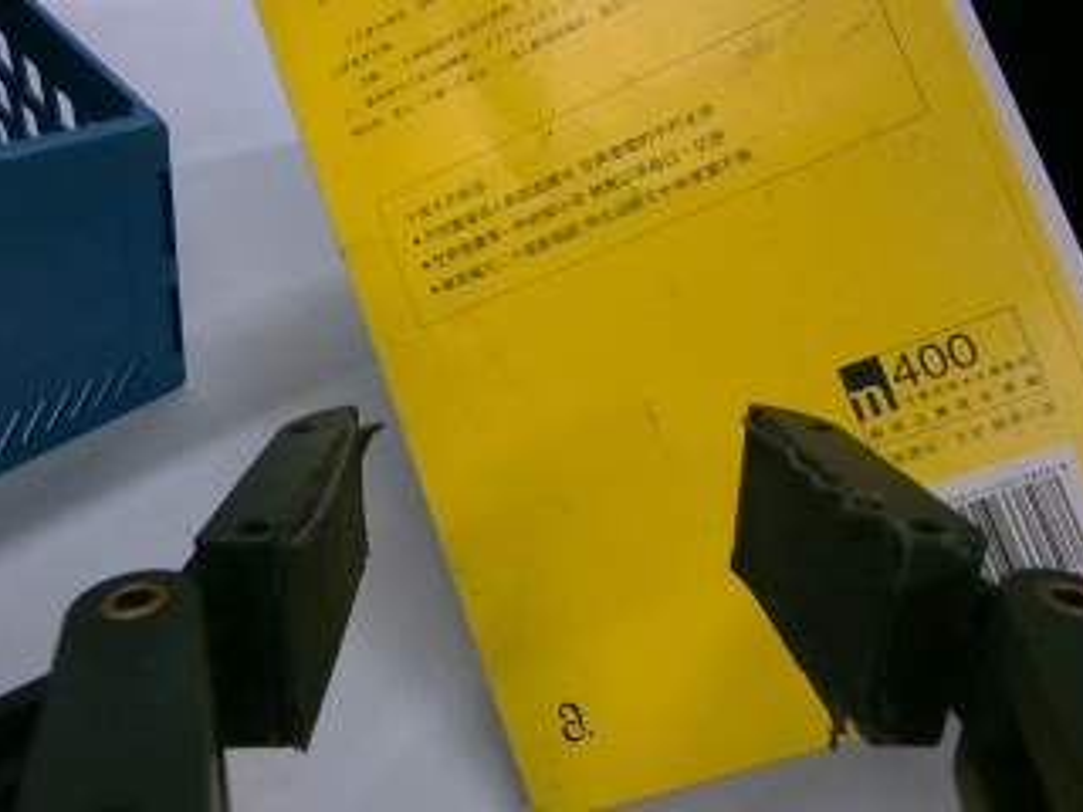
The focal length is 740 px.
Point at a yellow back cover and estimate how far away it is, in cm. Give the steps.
Position in the image: (675, 306)
Edges: (404, 437), (1060, 211)
Apparent span = √((1060 − 404)² + (437 − 211)²) = 694 px
True span ≈ 15.1 cm
Depth = focal length × true span / apparent span = 740 × 15.1 / 694 = 16.1 cm
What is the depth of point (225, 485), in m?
0.207
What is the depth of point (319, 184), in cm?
19.0
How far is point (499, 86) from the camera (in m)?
0.179
